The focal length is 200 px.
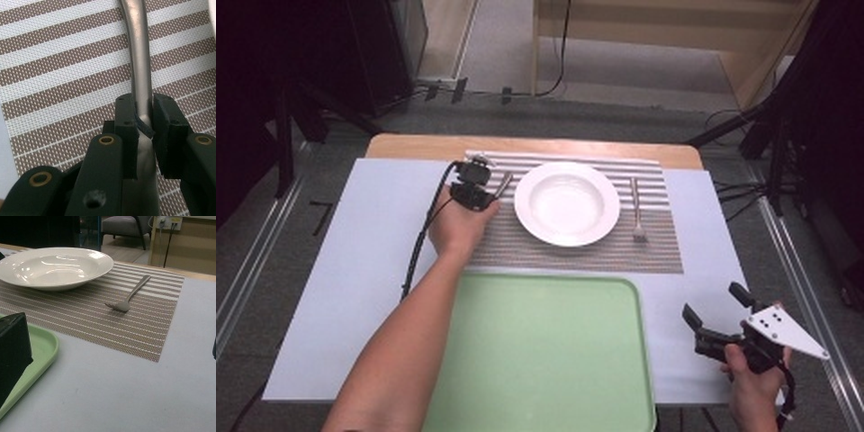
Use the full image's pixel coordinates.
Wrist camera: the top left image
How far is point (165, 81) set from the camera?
0.425 ft

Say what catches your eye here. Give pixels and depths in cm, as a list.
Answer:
- metal utensil (139, 54): 10.9 cm

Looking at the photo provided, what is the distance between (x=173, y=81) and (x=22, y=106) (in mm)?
100

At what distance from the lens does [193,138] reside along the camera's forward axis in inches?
2.89

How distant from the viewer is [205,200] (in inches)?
2.29

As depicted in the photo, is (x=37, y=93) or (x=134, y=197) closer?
(x=134, y=197)

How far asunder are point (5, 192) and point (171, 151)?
0.10 m

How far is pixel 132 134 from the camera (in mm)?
76

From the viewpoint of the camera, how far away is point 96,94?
0.13m

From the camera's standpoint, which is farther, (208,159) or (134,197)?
(134,197)

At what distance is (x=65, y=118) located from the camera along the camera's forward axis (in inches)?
4.92

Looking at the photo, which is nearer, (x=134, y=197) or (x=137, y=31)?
(x=134, y=197)

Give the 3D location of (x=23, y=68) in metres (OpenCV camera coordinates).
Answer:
(-0.056, -0.026, 0.134)

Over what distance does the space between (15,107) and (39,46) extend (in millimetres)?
45

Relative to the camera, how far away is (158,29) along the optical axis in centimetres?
14.0

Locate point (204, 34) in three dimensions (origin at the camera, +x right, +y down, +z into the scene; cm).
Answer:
(7.1, -5.4, 13.8)

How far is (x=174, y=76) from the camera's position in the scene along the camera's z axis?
0.13 m

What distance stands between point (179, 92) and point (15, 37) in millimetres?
119
